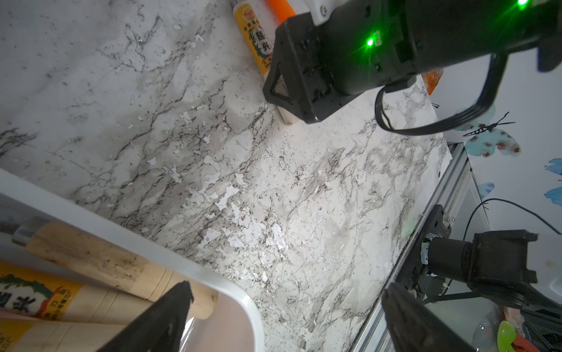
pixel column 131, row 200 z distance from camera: 6.5 inches
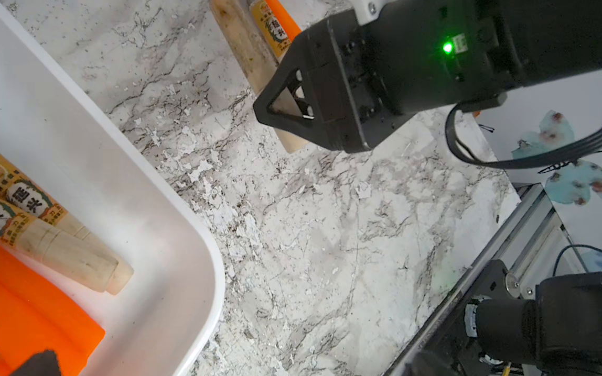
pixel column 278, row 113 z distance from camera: 9.6 inches
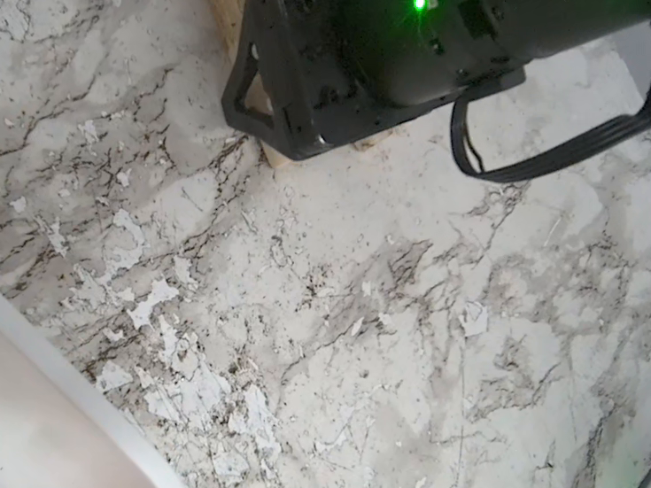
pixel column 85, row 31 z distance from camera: 11.1 inches
